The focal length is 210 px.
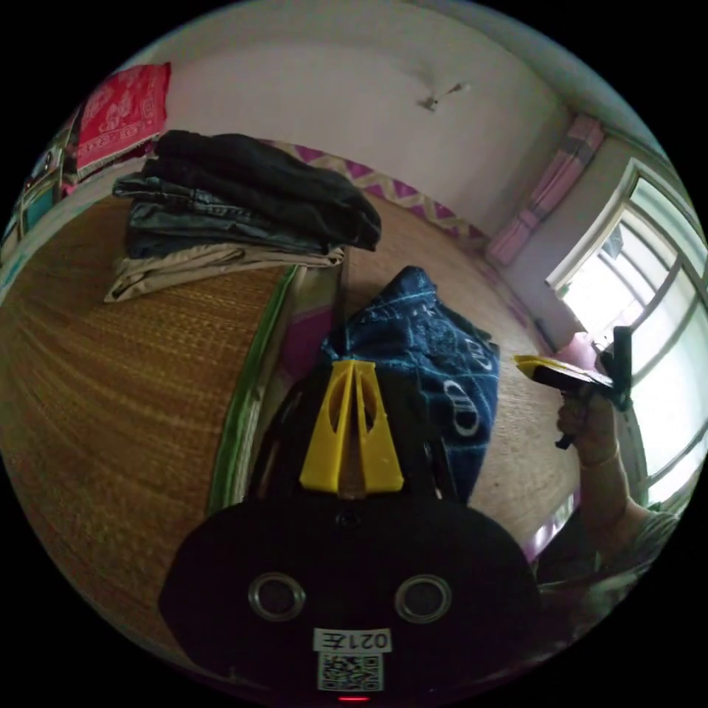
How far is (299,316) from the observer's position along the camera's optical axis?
13.10 inches

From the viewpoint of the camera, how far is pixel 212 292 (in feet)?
0.848

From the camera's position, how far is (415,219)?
4.467ft

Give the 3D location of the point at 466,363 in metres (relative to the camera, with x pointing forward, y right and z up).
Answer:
(0.350, 0.196, -0.007)

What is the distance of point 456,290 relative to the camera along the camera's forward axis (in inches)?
28.90

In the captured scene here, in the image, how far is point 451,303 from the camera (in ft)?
2.063

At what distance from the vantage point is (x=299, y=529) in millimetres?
43

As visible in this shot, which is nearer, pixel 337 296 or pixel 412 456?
pixel 412 456

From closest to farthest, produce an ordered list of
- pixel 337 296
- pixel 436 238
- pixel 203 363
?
1. pixel 203 363
2. pixel 337 296
3. pixel 436 238

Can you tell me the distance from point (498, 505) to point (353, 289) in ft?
1.695

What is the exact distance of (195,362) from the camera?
0.200 meters

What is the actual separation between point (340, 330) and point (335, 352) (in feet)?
0.125

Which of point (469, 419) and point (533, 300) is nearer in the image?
point (469, 419)

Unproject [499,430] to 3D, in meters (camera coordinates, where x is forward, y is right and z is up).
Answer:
(0.383, 0.311, -0.156)

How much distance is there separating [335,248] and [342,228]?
0.057 metres

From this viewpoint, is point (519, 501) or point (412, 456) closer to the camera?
point (412, 456)

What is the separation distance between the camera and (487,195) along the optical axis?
4.637 ft

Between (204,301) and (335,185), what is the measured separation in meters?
0.302

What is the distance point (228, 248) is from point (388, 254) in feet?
1.662

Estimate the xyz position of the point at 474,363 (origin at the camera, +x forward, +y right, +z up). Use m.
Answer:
(0.361, 0.220, -0.006)

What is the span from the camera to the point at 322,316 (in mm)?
357

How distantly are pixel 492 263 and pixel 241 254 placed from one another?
231.0 cm

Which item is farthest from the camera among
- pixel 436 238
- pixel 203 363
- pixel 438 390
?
pixel 436 238
